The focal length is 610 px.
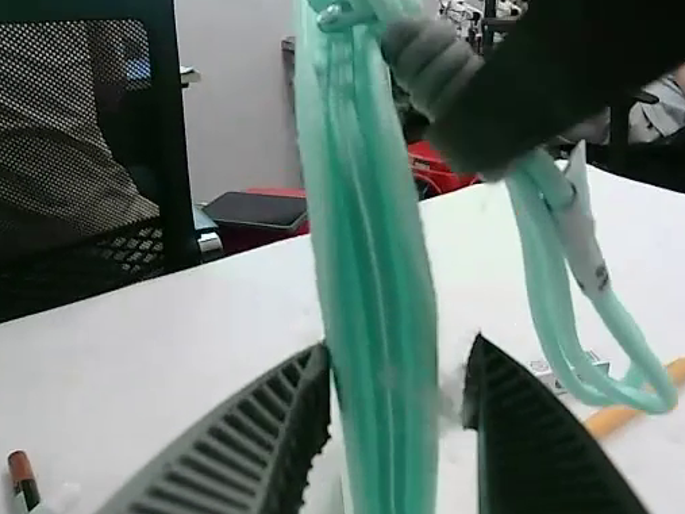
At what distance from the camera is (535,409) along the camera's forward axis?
0.110 metres

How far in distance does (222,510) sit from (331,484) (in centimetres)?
25.4

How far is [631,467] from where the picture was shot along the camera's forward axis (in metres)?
0.347

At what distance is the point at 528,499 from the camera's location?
8.9cm

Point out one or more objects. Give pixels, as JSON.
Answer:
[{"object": "zip cord", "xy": [426, 54]}]

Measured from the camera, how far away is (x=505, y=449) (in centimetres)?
10.0

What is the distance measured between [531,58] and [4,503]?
1.112ft

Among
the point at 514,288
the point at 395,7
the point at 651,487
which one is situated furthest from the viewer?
the point at 514,288

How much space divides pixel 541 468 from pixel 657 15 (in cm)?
6.9

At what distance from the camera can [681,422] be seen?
380mm

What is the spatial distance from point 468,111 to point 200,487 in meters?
0.078

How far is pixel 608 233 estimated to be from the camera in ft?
2.090

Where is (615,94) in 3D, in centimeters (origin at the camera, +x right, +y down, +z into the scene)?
(4.3, -2.6, 9.6)

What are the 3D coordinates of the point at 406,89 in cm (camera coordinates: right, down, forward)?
(1.3, -3.4, 12.5)

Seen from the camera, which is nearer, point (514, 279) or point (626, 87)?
point (626, 87)

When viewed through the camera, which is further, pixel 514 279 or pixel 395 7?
pixel 514 279

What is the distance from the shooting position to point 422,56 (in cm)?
12.0

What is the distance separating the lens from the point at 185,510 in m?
0.086
